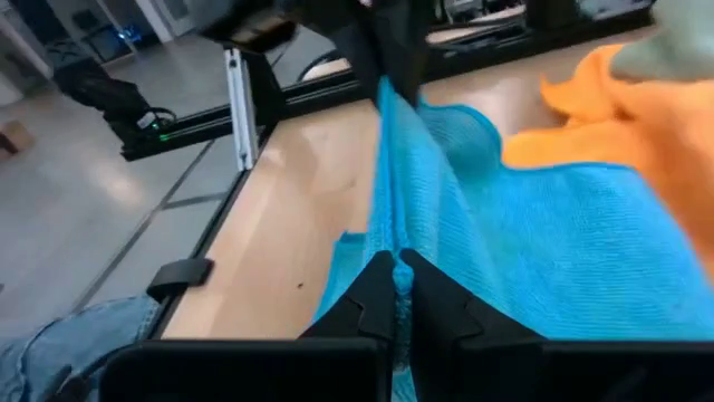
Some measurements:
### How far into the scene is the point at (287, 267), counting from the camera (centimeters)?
About 26.7 cm from the camera.

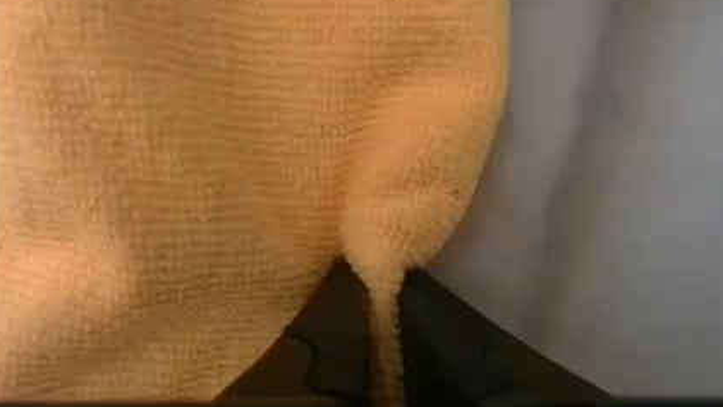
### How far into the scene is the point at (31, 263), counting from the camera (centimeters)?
About 9.5 cm from the camera.

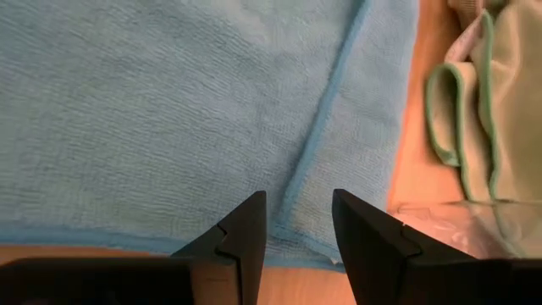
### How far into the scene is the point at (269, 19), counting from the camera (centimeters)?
About 13.7 cm from the camera.

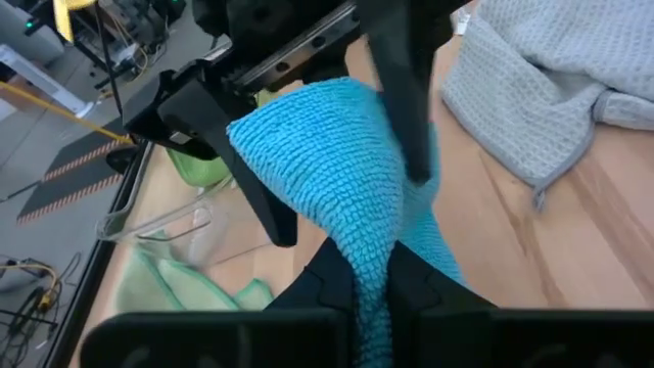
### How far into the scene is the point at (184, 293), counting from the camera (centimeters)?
About 34.6 cm from the camera.

